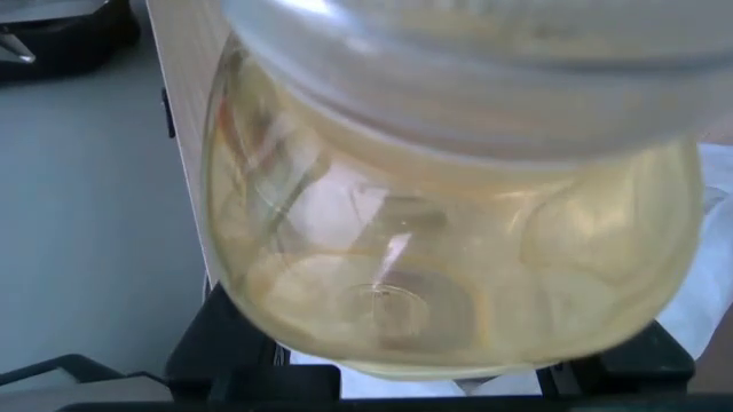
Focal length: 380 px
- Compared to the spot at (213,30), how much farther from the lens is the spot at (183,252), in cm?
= 57.8
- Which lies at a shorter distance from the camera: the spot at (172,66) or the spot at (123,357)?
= spot at (172,66)
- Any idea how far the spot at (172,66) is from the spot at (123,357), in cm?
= 73.6
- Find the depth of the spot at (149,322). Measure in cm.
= 86.1
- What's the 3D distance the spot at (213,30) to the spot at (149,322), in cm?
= 73.0
